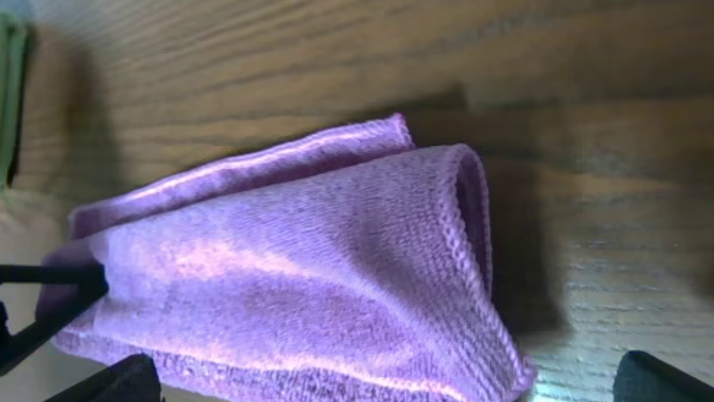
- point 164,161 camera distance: 26.4 cm
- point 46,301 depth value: 28.2 cm
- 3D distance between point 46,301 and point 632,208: 30.8 cm
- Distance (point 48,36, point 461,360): 38.9 cm
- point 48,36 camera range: 36.2 cm
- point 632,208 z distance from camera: 12.1 cm
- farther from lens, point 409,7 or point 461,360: point 409,7
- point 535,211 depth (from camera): 13.7 cm
